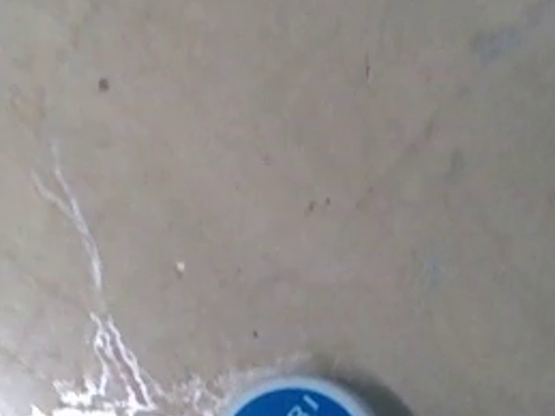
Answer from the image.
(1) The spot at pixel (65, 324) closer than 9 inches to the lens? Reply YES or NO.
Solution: YES.
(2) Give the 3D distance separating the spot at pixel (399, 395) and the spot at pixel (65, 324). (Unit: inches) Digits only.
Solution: 2.5
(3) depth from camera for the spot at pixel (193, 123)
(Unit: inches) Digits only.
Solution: 6.4
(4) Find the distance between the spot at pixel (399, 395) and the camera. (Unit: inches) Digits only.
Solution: 5.7
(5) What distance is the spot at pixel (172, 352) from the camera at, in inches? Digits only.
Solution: 6.0
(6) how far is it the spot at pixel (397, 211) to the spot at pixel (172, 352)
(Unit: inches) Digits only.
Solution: 1.9
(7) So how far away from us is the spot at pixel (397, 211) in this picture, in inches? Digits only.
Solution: 6.0
